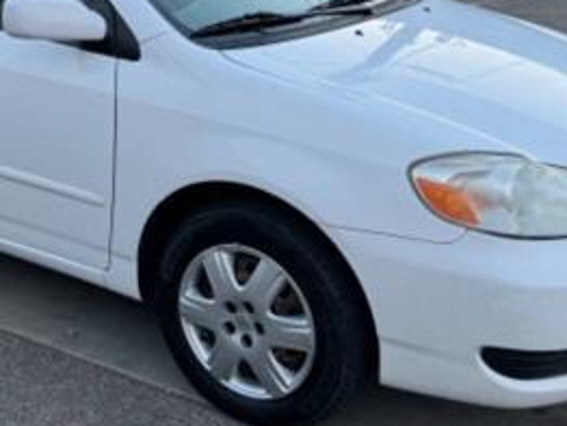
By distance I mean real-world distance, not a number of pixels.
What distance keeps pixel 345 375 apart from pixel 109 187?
35.5 inches

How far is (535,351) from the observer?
2774 mm

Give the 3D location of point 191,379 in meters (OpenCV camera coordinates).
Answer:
(-0.28, 0.50, 3.28)

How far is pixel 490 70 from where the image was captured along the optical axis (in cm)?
324

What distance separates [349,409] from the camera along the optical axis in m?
3.30

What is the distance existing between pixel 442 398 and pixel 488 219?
68 cm

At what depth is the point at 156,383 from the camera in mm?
3379

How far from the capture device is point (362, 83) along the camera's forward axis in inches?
115

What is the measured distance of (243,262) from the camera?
120 inches

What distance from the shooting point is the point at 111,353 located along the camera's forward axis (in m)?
3.55

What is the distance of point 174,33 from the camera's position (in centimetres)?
308

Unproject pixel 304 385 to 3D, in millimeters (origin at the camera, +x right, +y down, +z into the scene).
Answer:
(53, 475, 3021)

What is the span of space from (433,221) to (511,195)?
21cm

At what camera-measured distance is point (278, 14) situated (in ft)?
11.1

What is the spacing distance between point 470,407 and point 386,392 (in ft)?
0.84

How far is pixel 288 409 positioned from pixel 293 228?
0.53 meters

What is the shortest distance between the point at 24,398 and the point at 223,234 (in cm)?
84

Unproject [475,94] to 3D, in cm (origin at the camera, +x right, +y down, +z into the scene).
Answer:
(53, -34, 301)
